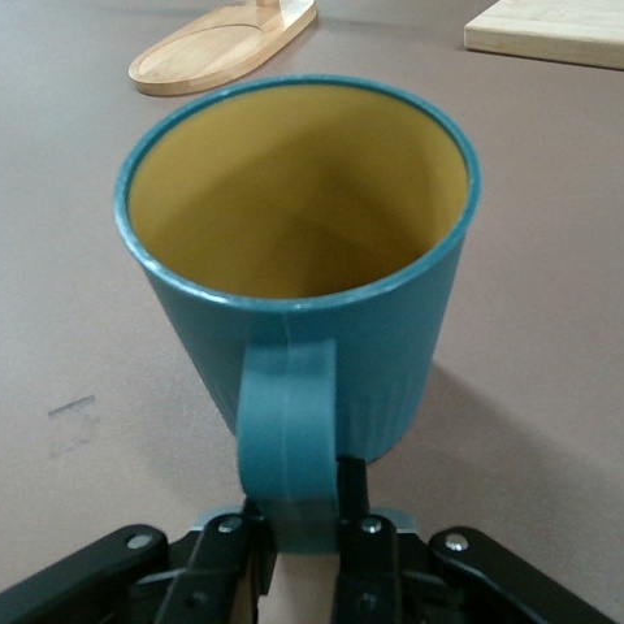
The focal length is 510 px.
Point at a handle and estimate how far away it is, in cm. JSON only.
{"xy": [285, 429], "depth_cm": 8.9}
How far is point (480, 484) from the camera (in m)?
0.160
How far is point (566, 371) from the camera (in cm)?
18.1
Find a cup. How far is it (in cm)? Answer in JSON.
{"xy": [294, 211], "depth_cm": 15.9}
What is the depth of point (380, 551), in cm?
10.7
